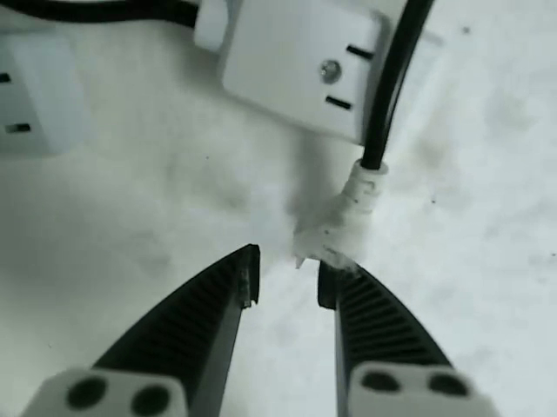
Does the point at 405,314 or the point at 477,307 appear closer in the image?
the point at 405,314

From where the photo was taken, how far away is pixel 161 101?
0.102 meters

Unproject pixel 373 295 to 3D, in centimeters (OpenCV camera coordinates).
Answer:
(2.3, 2.3, 10.5)

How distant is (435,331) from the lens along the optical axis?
5.59 inches

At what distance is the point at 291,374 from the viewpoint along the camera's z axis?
0.157 meters

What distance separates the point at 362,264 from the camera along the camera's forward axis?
12.7 centimetres

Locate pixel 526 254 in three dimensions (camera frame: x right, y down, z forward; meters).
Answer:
(0.075, 0.014, 0.123)

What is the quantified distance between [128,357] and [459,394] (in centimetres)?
6.6

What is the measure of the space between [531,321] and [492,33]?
0.330 feet

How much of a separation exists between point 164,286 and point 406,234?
0.270 feet

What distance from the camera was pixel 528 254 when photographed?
12.3 centimetres

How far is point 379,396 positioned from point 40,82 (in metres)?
0.106

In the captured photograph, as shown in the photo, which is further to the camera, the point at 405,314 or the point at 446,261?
the point at 446,261

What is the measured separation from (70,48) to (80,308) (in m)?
0.091

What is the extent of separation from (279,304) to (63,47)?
0.099 metres

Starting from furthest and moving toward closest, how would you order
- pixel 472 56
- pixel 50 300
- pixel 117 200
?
pixel 50 300 > pixel 117 200 > pixel 472 56

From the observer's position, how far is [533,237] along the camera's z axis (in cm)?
12.0

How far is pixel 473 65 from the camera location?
95mm

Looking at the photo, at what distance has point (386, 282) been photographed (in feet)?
0.430

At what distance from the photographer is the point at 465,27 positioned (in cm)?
9.1

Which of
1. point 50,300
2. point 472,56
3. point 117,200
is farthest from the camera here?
point 50,300

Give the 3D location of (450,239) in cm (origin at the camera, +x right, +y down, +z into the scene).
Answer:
(5.1, 0.9, 12.1)
